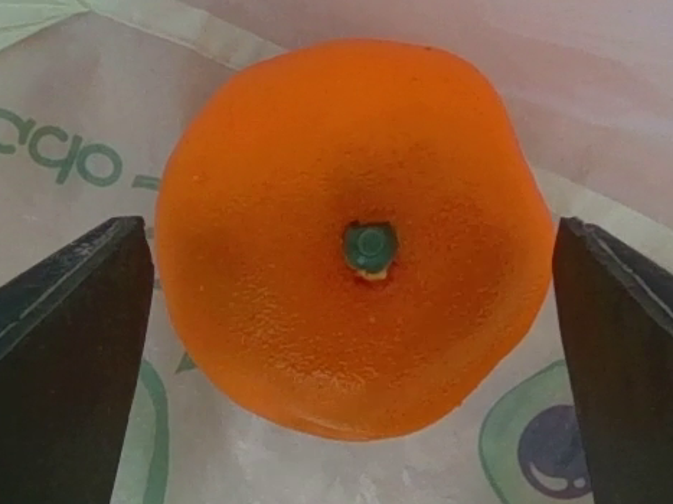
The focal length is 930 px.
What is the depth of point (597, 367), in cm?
12.4
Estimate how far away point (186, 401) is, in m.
0.197
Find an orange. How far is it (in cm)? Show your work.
Position in the image: (350, 210)
Opposite edges: (270, 59), (429, 424)
Size in pixels = sqrt((429 - 270)^2 + (424 - 59)^2) = 398 px
Real size ≈ 6.9 cm
Depth = focal length * real size / size in pixels = 930 * 6.9 / 398 = 16.1 cm
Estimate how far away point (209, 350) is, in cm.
15.8
